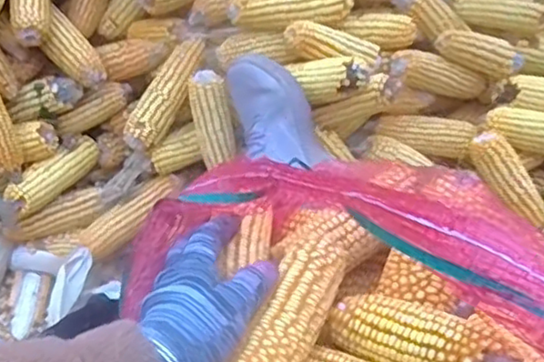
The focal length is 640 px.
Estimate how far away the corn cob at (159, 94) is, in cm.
87.4
